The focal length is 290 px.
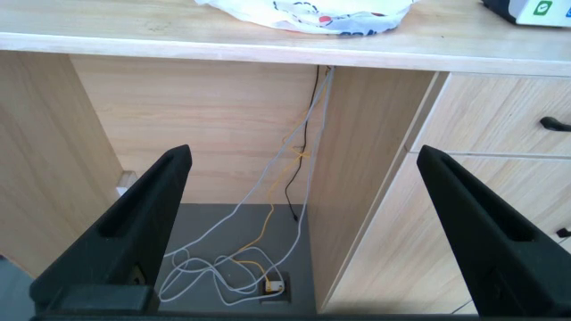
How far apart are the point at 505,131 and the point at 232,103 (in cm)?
70.9

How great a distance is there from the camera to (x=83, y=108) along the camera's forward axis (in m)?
0.891

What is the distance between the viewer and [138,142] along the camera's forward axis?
3.446 feet

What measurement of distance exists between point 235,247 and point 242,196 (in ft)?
0.722

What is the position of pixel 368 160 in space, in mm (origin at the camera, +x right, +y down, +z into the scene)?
(166, -6, 576)

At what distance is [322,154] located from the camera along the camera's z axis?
974mm

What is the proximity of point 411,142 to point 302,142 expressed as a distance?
2.058ft

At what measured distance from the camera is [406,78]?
0.431 meters

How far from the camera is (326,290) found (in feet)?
2.963

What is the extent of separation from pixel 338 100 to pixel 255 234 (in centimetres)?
68.8

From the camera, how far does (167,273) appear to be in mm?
1120

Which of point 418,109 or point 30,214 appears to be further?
point 30,214

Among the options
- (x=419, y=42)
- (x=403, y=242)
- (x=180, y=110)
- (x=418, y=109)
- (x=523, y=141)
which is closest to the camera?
(x=419, y=42)

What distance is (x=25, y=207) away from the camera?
706 mm

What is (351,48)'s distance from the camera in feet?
1.129

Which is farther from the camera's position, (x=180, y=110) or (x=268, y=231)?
(x=268, y=231)

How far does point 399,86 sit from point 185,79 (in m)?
0.639

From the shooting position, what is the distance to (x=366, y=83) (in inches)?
22.92

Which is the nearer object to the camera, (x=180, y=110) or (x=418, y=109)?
(x=418, y=109)

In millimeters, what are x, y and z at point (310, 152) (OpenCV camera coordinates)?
(95, -45, 1076)

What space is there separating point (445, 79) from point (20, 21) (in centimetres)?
51.7

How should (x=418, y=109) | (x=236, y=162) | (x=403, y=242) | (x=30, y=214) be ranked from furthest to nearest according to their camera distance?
(x=236, y=162) > (x=30, y=214) > (x=403, y=242) > (x=418, y=109)

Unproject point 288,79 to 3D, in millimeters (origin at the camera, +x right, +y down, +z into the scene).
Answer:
(14, -248, 865)
